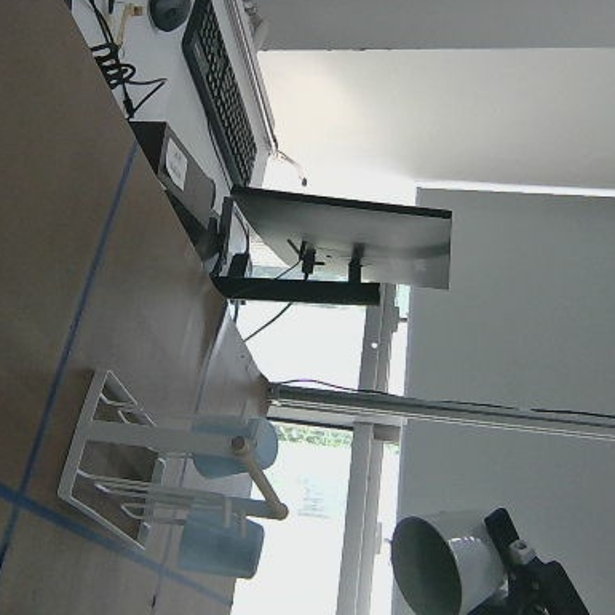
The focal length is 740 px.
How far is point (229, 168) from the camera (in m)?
1.495
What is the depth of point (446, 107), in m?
2.516
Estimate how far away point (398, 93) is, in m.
2.498
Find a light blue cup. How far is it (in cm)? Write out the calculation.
Location: (213, 550)
Edge pixels: (180, 537), (261, 550)
Size in pixels = √((261 − 180)² + (550 − 537)²) = 82 px
Actual size ≈ 8.7 cm
Distance from the camera = focal length × actual size ÷ size in pixels = 740 × 8.7 ÷ 82 = 78.5 cm
